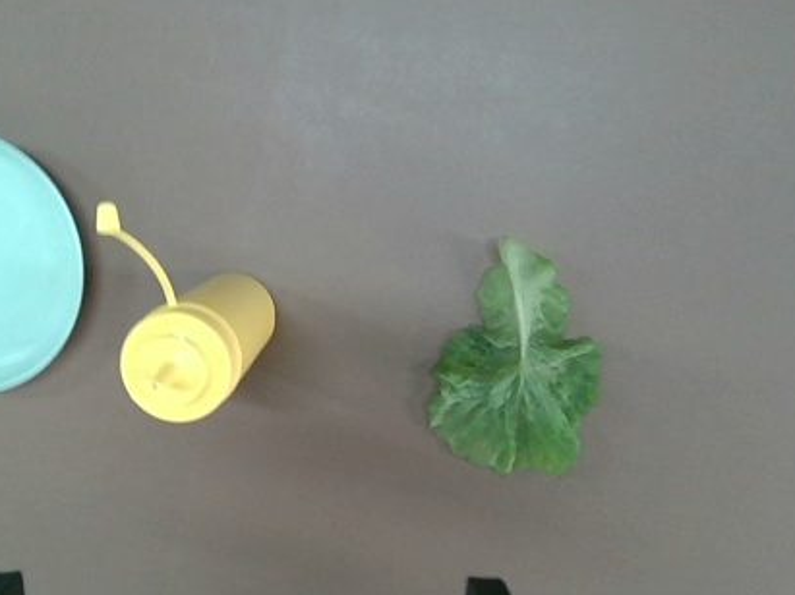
Q: Suppose the leaf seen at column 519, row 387 was accidentally set down in the yellow bottle seen at column 188, row 354's spot. To return it, should it go left or right in this view?
A: right
Q: If someone meant to list the yellow bottle seen at column 188, row 354 and the leaf from left to right but mistakenly went right to left, which would they name first, the yellow bottle seen at column 188, row 354 or the leaf?
A: the leaf
